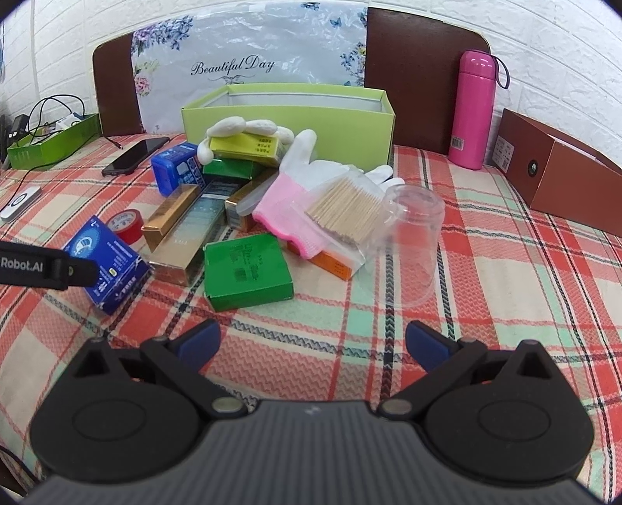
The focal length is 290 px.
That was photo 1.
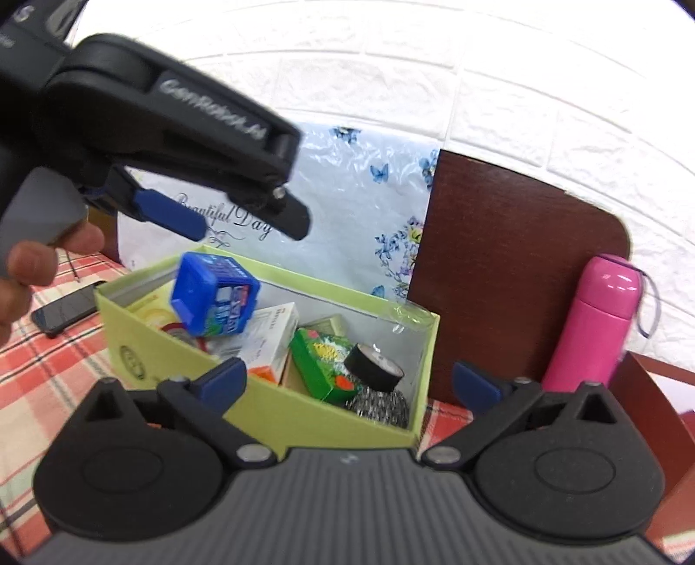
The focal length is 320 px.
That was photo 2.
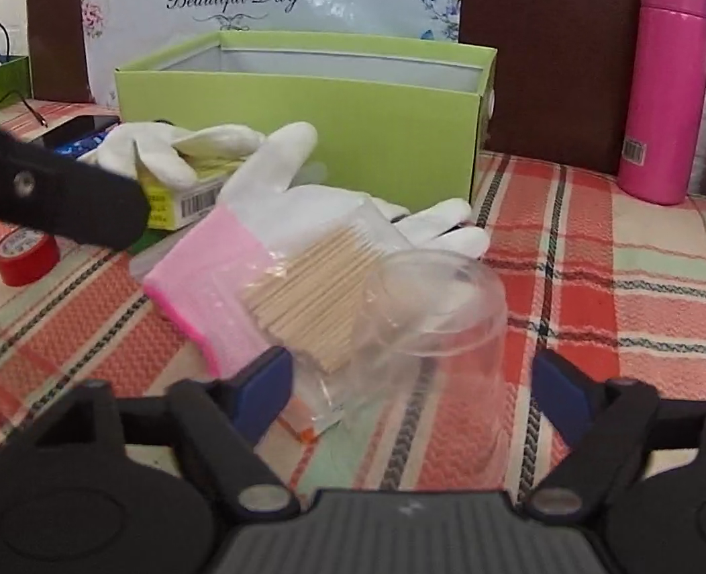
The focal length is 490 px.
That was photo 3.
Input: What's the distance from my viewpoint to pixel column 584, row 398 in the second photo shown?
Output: 6.8 centimeters.
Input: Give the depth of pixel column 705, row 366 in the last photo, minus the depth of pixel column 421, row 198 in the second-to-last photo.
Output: -7.4 centimeters.
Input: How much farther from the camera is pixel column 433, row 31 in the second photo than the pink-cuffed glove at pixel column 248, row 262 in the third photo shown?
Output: 3.4 centimeters.
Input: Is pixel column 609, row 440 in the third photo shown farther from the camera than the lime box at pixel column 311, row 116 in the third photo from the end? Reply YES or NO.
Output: NO.
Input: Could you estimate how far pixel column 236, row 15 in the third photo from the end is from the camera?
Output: 36.8 centimeters.
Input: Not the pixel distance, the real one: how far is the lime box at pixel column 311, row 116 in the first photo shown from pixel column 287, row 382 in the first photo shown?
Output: 28.5 centimeters.
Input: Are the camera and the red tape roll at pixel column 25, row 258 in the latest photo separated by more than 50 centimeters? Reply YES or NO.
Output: NO.
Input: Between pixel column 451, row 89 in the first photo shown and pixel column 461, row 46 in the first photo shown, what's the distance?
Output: 8.3 centimeters.
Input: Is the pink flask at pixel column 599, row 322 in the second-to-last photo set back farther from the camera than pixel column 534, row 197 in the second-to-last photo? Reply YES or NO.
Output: NO.
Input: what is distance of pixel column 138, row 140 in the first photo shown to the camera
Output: 50.0 centimeters.
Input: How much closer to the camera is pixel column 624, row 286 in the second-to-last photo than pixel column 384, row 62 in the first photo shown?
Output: 20.0 centimeters.
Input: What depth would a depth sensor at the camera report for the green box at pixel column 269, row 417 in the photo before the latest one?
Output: 18.4 centimeters.
